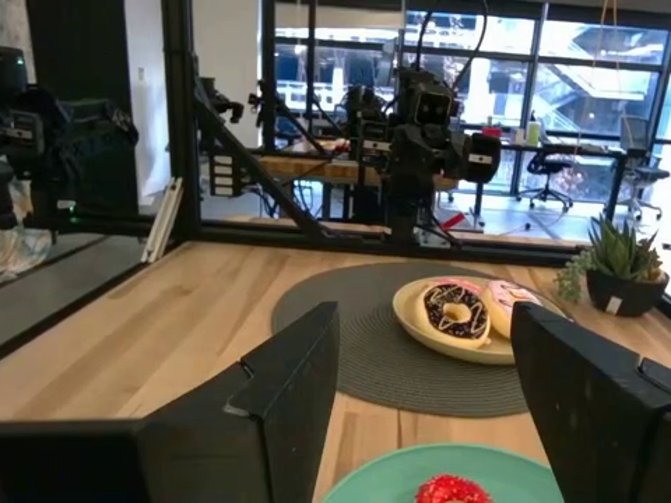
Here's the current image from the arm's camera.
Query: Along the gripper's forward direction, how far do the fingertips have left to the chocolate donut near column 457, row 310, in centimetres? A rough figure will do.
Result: Close to 32 centimetres.
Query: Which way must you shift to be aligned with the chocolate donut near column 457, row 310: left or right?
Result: The chocolate donut near column 457, row 310? right.
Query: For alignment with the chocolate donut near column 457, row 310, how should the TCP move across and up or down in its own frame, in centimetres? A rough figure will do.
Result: Shift 6 centimetres right and 17 centimetres down.
